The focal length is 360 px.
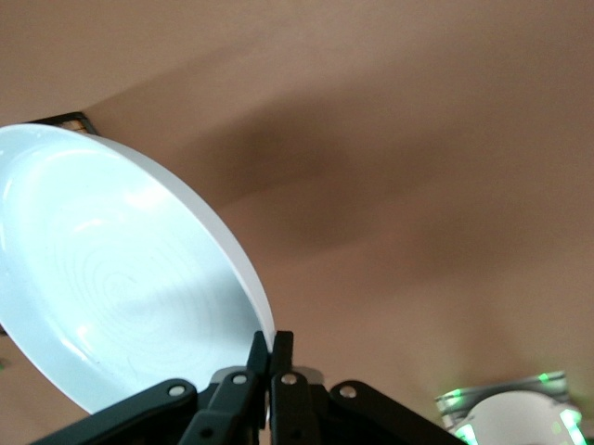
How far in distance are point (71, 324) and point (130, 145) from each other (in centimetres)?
31.8

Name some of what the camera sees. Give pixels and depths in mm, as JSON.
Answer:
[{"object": "plate", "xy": [111, 278], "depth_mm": 182}]

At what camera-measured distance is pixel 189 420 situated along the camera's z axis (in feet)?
0.350

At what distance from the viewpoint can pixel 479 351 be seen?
544mm

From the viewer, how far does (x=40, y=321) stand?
0.661 feet

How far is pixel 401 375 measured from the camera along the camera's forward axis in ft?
1.923

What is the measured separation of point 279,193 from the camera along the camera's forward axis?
468 mm

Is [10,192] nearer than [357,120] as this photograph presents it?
Yes

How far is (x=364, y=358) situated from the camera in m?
0.580

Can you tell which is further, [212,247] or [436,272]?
[436,272]

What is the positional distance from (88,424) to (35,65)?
493 mm

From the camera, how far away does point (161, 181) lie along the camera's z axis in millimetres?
131

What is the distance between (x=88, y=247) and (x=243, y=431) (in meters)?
0.128

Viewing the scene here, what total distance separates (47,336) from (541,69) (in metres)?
0.484

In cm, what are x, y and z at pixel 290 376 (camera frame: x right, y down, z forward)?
(-0.3, 5.1, 11.9)

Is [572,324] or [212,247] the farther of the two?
[572,324]

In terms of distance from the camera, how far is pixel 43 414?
2.504 ft

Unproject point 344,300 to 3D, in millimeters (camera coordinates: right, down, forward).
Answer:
(67, 114, 533)
